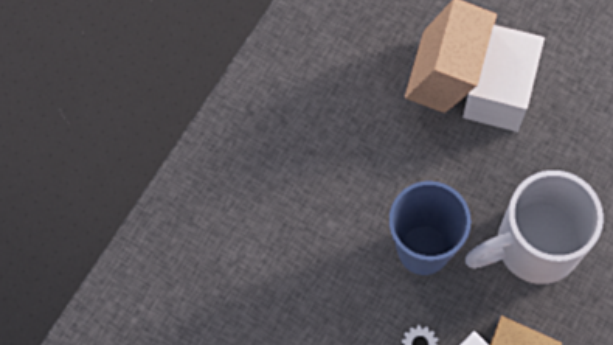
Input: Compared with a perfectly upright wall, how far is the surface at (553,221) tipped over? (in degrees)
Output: 90
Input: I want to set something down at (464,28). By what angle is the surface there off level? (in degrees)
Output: 16
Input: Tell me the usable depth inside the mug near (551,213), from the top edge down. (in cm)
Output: 8.4
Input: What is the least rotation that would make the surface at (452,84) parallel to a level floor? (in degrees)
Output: 89
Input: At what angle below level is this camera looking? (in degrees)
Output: 72
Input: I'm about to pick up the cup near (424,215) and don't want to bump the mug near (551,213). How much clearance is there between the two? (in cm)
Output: 1.0
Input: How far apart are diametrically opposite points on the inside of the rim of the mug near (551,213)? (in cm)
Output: 7.0
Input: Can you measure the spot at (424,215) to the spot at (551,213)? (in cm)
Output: 12.1
